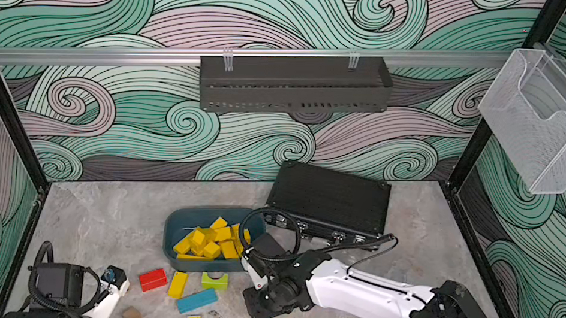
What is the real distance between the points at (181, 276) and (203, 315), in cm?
11.2
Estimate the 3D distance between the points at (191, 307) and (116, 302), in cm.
30.0
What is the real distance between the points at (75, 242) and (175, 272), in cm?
27.9
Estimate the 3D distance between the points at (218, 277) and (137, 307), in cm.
19.7
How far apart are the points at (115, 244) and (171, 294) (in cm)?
22.1
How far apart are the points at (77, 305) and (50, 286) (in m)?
0.050
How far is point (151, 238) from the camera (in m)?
1.114
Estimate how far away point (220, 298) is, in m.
0.999
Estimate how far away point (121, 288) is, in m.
0.726
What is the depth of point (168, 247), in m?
1.072
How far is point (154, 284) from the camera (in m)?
1.008
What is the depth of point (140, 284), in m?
1.002
